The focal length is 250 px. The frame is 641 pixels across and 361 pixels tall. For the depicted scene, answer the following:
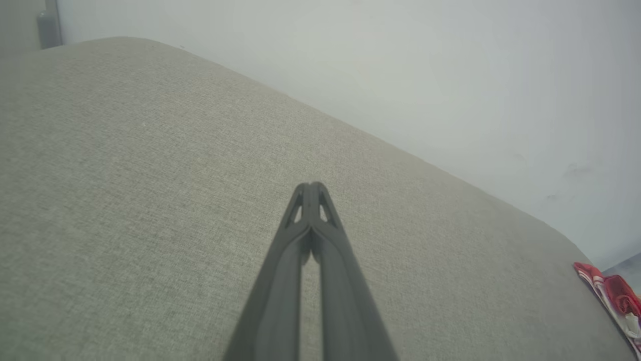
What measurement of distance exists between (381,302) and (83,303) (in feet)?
0.692

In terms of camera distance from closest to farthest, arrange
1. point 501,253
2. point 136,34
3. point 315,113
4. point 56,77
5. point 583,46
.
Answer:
1. point 56,77
2. point 501,253
3. point 315,113
4. point 583,46
5. point 136,34

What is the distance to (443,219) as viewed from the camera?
34.1 centimetres

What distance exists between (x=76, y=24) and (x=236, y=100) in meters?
0.636

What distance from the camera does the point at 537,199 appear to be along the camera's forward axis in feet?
2.389

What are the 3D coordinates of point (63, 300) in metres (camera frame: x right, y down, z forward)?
(-0.151, 0.075, 0.132)

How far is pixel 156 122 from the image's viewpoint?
0.252m

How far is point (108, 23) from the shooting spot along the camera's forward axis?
23.03 inches

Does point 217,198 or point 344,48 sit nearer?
point 217,198

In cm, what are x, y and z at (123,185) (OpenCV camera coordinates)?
(-15.7, 1.1, 18.9)

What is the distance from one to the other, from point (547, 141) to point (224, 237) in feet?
2.673

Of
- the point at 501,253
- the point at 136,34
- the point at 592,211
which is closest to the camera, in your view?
the point at 501,253

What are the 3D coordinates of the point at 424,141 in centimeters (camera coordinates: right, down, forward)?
(28.4, -8.3, 66.5)

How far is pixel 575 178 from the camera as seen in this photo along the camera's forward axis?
26.45 inches

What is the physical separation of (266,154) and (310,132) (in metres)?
0.107

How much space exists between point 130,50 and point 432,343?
0.529m

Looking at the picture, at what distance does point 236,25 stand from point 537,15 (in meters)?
0.650

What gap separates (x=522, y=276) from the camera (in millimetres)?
327

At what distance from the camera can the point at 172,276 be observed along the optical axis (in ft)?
0.533

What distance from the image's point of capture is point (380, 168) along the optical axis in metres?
0.377

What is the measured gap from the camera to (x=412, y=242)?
10.98 inches

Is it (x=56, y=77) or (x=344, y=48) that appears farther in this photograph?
(x=344, y=48)

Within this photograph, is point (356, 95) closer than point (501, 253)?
No
